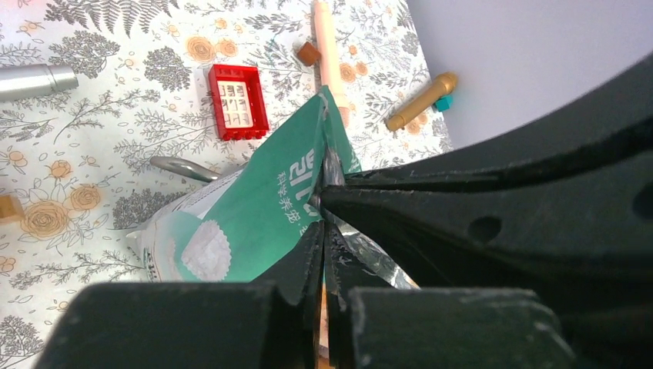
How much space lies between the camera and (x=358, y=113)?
0.62 metres

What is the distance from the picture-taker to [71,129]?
0.37 metres

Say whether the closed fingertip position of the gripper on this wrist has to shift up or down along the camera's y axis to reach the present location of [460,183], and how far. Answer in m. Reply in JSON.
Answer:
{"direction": "up", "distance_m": 0.020}

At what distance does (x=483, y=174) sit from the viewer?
0.293 feet

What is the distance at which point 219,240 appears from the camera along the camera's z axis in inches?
7.81

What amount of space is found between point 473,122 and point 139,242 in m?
0.69

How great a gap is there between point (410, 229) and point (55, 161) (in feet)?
1.36

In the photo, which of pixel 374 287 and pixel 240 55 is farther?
pixel 240 55

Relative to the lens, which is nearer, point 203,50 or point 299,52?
point 203,50

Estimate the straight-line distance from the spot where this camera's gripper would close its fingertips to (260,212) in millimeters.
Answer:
42

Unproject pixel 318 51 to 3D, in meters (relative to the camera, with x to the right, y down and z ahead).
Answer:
(-0.016, -0.231, 0.555)

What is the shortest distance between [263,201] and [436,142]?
62.7 centimetres

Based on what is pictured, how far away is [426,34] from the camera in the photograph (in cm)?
77.3

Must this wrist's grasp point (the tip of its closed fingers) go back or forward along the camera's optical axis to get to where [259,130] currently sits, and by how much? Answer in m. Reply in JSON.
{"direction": "forward", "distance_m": 0.324}

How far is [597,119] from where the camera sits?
6.8cm

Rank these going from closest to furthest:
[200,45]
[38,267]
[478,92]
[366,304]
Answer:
[366,304] < [38,267] < [200,45] < [478,92]

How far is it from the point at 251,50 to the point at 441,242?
501mm

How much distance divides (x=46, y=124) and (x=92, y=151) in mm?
50

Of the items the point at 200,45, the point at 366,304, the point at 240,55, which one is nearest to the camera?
the point at 366,304

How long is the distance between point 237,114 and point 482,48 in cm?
53.2

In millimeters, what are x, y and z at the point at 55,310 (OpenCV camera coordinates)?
(-284, 127, 341)

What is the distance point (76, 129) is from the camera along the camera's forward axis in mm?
376

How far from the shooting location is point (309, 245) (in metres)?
0.11

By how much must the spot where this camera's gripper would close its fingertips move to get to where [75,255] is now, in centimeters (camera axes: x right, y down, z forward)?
(-27.4, 5.5, 20.8)

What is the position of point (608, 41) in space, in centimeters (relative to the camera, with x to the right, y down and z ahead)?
(45.9, -24.1, 53.6)

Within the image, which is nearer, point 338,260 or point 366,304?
point 366,304

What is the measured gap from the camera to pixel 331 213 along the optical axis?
0.14m
